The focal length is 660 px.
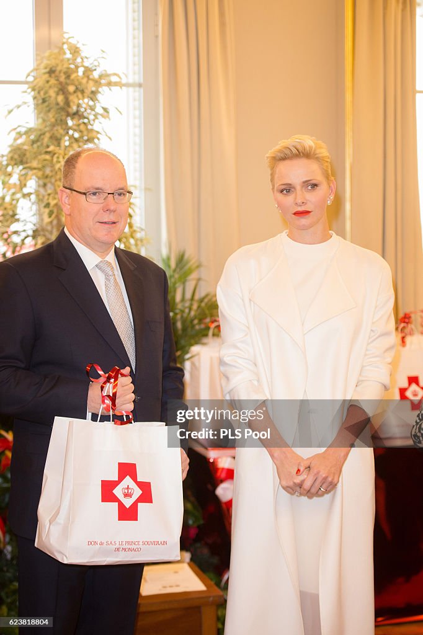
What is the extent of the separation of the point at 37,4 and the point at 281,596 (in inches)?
174

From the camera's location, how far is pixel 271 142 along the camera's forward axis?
497 centimetres

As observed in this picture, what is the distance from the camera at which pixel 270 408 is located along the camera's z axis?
188 cm

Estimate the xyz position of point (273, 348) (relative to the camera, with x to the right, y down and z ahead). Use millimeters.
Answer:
(176, 88, 1888)

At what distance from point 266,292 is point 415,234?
238cm

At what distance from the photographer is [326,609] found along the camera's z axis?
5.89 ft

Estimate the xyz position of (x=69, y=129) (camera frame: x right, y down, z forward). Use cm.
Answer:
(-85, -113, 397)

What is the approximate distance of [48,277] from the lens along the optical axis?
179 centimetres

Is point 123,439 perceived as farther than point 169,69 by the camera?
No

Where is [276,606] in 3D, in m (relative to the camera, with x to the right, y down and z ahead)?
(0.18, 0.79, 1.81)

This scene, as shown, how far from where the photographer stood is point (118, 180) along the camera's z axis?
1.87 m

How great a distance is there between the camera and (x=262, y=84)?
194 inches

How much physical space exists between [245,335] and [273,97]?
11.4ft

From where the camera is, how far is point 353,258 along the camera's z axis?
198 centimetres

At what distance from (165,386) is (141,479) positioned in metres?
0.46

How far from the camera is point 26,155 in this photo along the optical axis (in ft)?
13.1

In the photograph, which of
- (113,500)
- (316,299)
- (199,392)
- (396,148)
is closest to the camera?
(113,500)

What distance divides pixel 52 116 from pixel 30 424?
8.70ft

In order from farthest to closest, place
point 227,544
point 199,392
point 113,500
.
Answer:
point 199,392
point 227,544
point 113,500

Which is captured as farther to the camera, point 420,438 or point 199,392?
point 199,392

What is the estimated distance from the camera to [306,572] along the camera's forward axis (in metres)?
1.87

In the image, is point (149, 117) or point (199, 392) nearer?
point (199, 392)

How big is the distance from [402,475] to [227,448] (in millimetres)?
741
